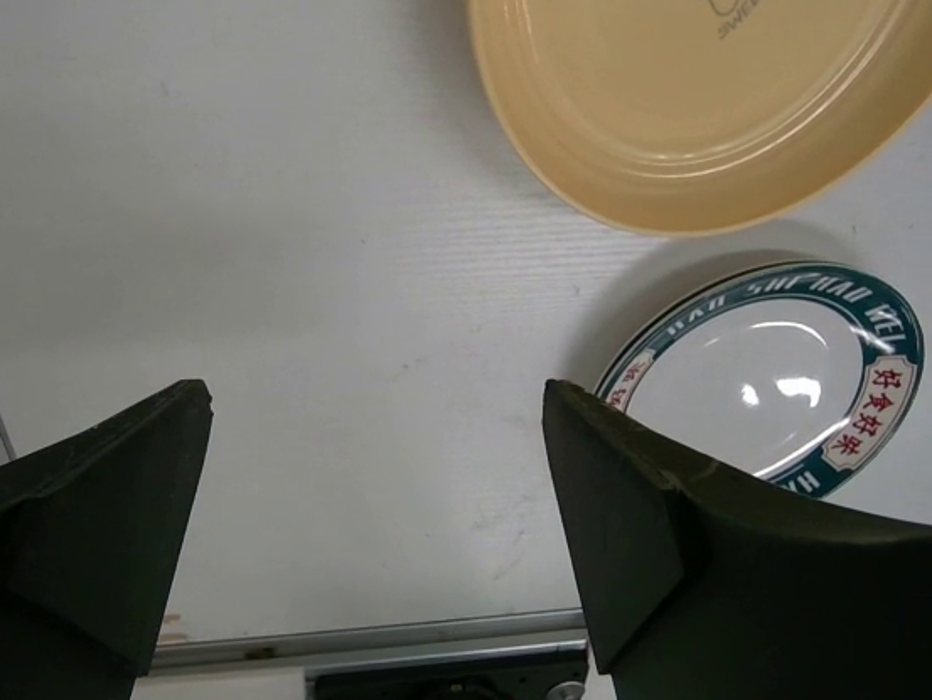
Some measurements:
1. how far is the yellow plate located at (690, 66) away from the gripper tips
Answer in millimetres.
200 millimetres
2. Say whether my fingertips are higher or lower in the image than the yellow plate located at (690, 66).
lower
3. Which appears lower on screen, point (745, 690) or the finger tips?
point (745, 690)
